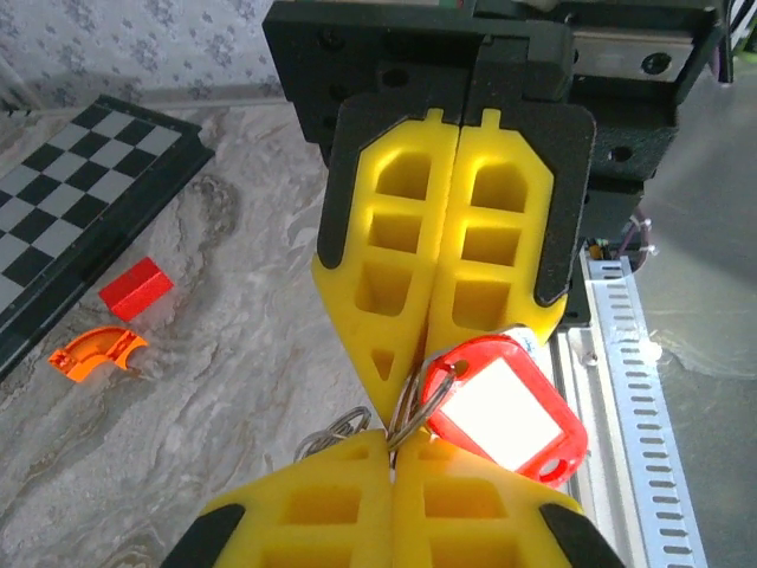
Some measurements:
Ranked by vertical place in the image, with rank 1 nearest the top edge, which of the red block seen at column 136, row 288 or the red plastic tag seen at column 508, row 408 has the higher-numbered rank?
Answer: The red plastic tag
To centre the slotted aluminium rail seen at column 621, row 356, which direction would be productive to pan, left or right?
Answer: Right
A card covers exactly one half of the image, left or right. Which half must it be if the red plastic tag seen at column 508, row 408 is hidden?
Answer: Right
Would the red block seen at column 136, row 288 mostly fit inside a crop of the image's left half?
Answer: Yes
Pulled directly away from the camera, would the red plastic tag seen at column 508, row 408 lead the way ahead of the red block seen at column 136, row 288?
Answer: No
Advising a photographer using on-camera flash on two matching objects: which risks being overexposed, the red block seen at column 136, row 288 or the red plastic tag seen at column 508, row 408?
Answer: The red plastic tag
